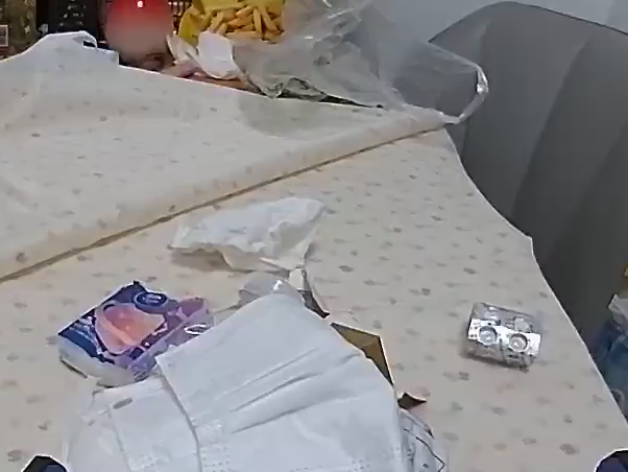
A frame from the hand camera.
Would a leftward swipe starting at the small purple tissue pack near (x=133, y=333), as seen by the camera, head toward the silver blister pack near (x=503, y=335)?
no

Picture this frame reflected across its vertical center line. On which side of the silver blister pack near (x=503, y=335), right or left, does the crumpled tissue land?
right

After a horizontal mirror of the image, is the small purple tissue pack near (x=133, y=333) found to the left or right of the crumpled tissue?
right

